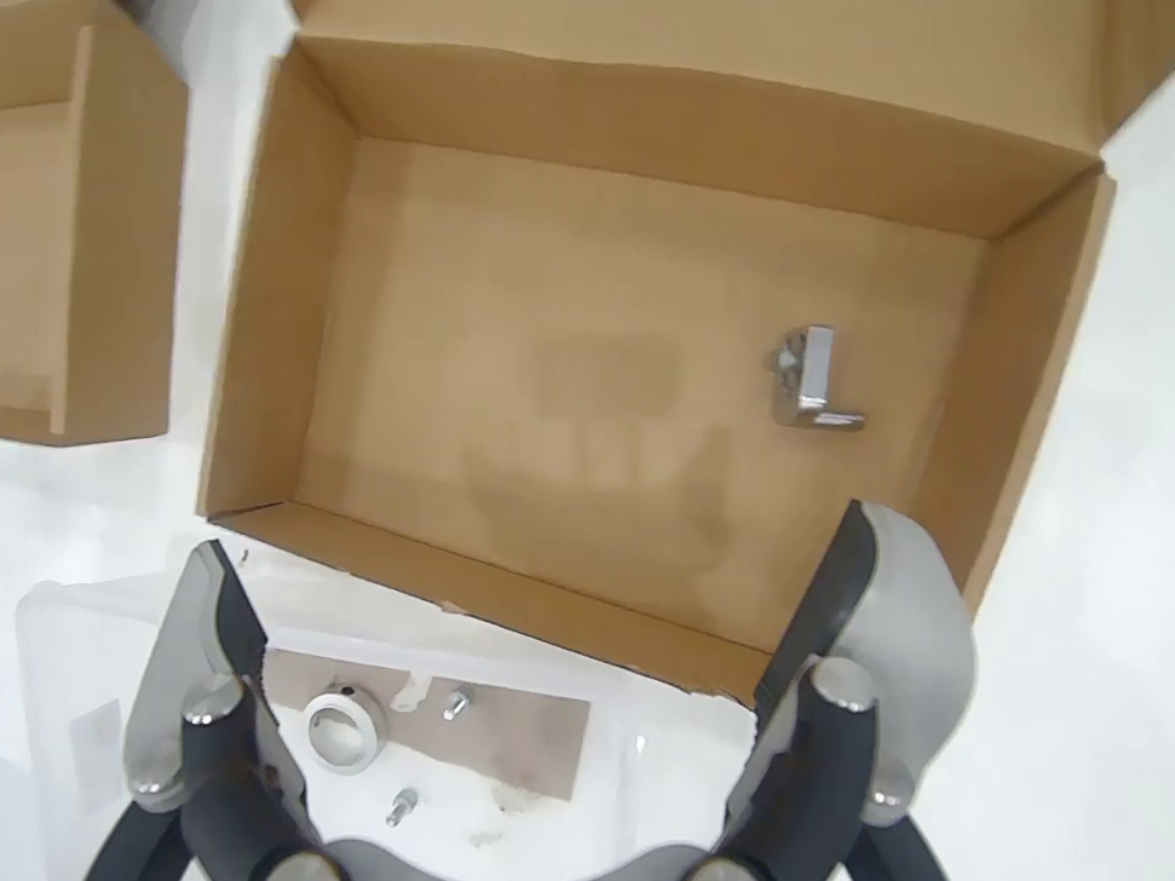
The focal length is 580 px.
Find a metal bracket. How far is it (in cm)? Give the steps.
Location: (813, 381)
Opposite edges: (789, 332), (824, 429)
Size in the image = √((824 - 789)² + (429 - 332)²) = 103 px
Actual size ≈ 4.5 cm
Distance = focal length × actual size / size in the image = 580 × 4.5 / 103 = 25.3 cm
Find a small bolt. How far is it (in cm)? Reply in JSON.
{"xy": [456, 701], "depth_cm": 32.1}
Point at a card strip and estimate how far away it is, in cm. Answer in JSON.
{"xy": [523, 736], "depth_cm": 31.5}
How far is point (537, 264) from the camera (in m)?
0.281
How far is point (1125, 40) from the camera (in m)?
0.171
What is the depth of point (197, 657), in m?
0.092
